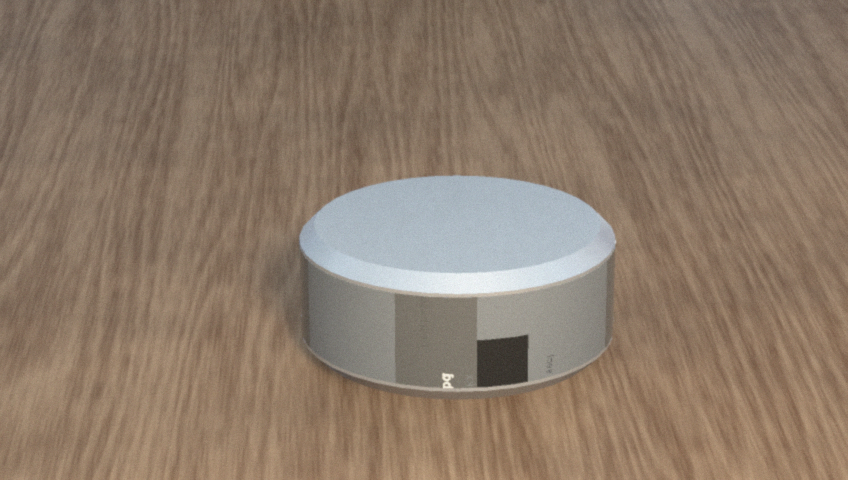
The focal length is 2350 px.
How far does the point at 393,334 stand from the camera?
60.0 cm

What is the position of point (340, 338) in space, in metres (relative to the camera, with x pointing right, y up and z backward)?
(-0.022, -0.026, -0.611)

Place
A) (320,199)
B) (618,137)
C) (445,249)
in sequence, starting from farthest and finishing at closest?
1. (618,137)
2. (320,199)
3. (445,249)

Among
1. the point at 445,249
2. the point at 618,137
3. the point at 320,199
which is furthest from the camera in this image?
the point at 618,137

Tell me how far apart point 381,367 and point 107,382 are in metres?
0.07

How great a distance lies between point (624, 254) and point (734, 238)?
0.122 ft

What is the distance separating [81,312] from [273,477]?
0.401 ft

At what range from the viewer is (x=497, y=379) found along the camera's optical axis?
60.2 cm

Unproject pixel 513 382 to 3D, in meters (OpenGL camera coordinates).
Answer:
(0.023, -0.037, -0.604)

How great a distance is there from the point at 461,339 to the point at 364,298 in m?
0.03

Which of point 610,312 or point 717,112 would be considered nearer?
point 610,312

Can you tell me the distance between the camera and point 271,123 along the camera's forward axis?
2.725 feet

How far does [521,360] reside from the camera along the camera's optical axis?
0.60 metres

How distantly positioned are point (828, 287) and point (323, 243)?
15.8 cm

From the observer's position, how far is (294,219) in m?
0.74

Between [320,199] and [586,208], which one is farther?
[320,199]

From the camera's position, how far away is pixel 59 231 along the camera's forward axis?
0.73 meters

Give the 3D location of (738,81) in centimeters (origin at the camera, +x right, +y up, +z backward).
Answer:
(11.8, 5.9, -87.8)

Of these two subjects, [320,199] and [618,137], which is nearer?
[320,199]

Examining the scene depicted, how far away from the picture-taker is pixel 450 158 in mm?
793

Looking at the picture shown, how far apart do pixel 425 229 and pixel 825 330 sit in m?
0.12

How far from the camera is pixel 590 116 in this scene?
837 mm

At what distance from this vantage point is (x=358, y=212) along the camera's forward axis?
0.64 m
